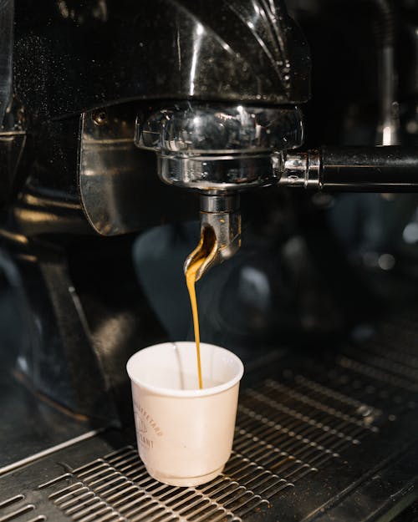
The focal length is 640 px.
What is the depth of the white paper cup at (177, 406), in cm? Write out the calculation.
Opposite edges: (185, 342), (185, 486)
Physical size ≈ 11.3 cm
Size in the image = 486 - 342 = 144 px
Distance = focal length * physical size / size in the image = 640 * 11.3 / 144 = 50.2 cm
